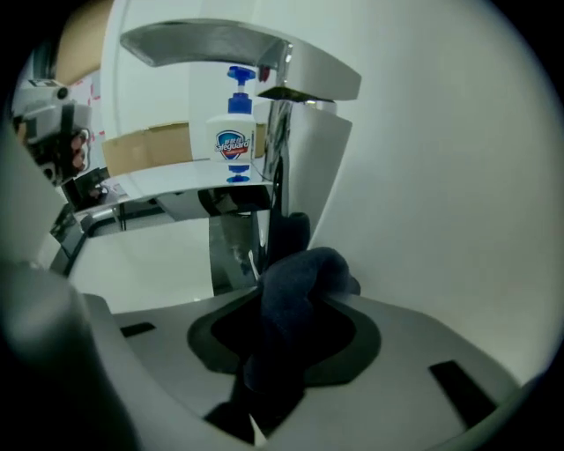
From the viewpoint of this shot, is the spot at pixel <365, 304> under 100 millimetres away?
1: Yes
2: No
1
depth of the spot at pixel <293, 273>
1: 166 millimetres
2: 86 millimetres
2
For this image, determine the depth of the spot at pixel <375, 184>.
1: 404 millimetres
2: 193 millimetres
3: 844 millimetres
4: 92 millimetres
4
what depth is the spot at pixel <237, 154> at
1: 148 millimetres
2: 294 millimetres
1
Tell me the distance from the viewpoint to the spot at pixel <355, 202>.
1: 217 millimetres
2: 60 millimetres
3: 114 millimetres
4: 31 millimetres
3
